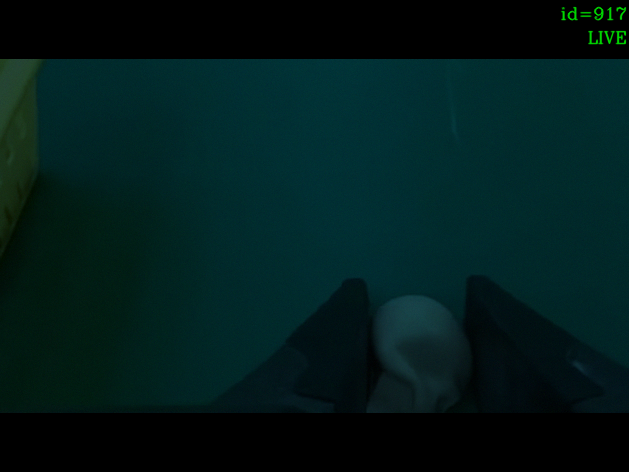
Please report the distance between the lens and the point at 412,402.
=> About 8.8 cm
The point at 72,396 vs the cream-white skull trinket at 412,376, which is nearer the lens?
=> The cream-white skull trinket at 412,376
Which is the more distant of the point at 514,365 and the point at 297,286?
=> The point at 297,286
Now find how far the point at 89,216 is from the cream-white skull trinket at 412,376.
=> About 9.1 cm
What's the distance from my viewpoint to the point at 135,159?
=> About 13.5 cm
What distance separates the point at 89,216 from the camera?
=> About 13.2 cm
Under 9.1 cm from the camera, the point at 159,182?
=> No
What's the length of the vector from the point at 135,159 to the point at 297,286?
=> About 5.6 cm
